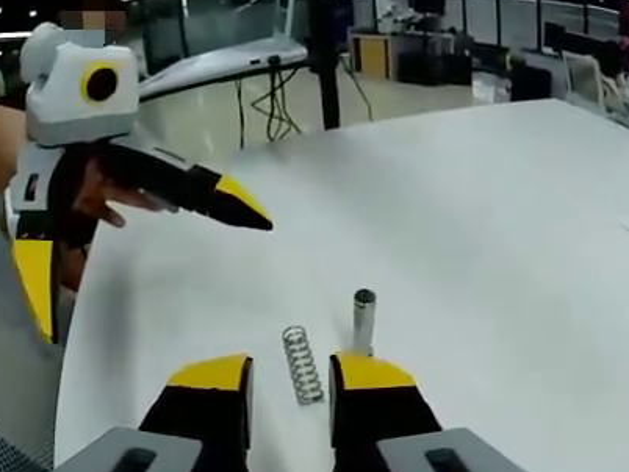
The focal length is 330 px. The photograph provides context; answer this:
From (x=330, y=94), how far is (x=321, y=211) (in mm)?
375

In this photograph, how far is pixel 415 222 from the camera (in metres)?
0.316

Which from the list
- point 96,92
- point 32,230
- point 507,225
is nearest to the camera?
point 32,230

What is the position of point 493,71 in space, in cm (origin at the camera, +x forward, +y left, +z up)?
(431.9, -297.8, 257.0)

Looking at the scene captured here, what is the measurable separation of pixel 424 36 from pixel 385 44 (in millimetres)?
653

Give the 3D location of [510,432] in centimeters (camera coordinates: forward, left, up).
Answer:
(13.9, -11.4, -11.2)

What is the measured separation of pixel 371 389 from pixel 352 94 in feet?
14.681

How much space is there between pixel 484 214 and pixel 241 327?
10.30 inches

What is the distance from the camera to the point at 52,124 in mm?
141

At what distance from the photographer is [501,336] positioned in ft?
0.643

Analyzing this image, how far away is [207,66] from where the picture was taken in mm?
418

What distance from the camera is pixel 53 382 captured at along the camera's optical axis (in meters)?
0.183

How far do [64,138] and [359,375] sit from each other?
0.667ft

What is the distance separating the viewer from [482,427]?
147 millimetres

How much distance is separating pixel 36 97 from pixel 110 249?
0.213 meters

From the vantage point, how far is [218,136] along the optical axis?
288.1 cm

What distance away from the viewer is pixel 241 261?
28.6 centimetres

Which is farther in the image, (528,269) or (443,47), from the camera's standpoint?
(443,47)

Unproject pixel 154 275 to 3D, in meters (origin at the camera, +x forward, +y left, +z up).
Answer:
(0.274, 0.143, -0.038)

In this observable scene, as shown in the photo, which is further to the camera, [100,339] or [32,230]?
[100,339]

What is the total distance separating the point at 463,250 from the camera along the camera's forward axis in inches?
10.80

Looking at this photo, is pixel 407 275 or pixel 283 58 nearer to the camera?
pixel 407 275

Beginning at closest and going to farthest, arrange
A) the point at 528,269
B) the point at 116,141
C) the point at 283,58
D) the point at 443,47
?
the point at 116,141 < the point at 528,269 < the point at 283,58 < the point at 443,47
